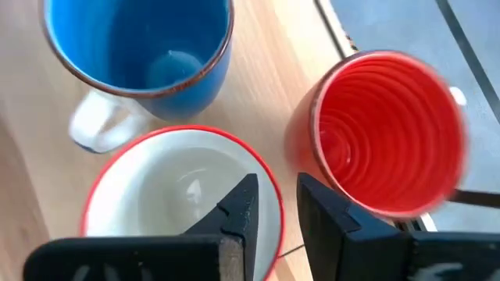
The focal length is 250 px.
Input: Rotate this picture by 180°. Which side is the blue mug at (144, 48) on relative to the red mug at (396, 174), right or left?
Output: right
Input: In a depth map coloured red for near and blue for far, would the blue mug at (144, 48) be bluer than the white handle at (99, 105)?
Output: yes
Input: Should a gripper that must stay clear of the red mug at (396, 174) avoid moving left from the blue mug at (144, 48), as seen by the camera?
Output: no
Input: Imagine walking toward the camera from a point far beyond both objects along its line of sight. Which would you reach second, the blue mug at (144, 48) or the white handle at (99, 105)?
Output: the white handle
